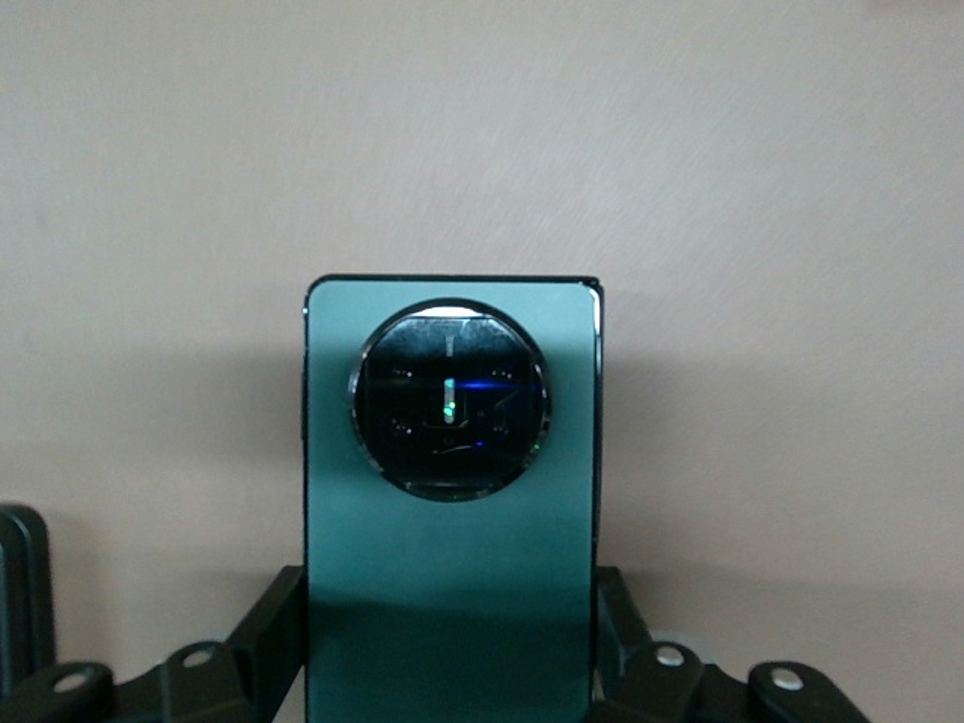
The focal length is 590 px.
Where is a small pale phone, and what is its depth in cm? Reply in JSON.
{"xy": [454, 387], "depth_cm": 12.6}
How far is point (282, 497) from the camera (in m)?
0.162
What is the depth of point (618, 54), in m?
0.146
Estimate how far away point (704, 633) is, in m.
0.164
